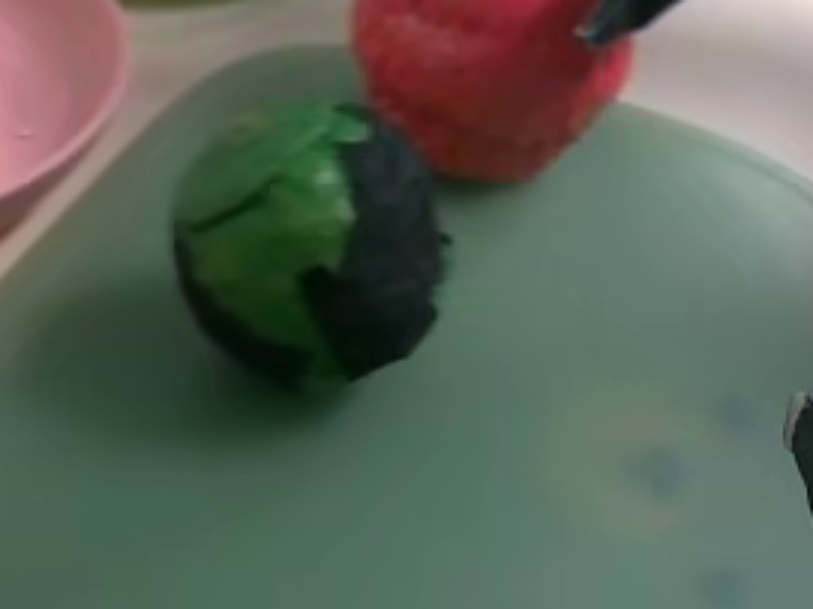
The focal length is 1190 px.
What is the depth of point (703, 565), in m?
0.236
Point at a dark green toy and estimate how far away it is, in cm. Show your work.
Position in the image: (307, 238)
Edge pixels: (281, 106), (335, 386)
Size in the image = √((335 − 281)² + (386 − 106)²) = 285 px
Physical size ≈ 5.7 cm
Depth = focal length × physical size / size in the image = 1190 × 5.7 / 285 = 23.8 cm
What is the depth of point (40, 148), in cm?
31.8
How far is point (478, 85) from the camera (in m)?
0.302
